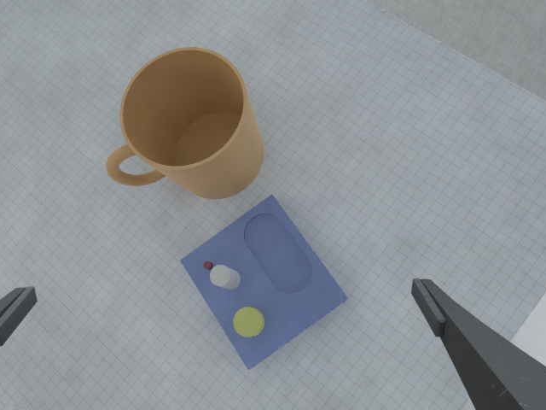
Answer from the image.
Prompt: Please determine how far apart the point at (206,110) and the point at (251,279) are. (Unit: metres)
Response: 0.161

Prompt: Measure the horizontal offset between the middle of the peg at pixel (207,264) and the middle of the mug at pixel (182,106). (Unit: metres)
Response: 0.104

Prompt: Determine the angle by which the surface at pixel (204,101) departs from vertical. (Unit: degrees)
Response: 3

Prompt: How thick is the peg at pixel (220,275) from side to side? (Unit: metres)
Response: 0.016

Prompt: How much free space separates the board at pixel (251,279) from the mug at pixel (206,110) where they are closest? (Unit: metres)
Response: 0.023

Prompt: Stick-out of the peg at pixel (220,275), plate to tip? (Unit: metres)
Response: 0.035

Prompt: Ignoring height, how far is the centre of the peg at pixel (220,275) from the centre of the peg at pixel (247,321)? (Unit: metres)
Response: 0.037

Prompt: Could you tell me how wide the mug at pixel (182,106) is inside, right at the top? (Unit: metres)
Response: 0.090

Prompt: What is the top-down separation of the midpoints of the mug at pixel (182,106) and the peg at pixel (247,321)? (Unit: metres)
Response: 0.152

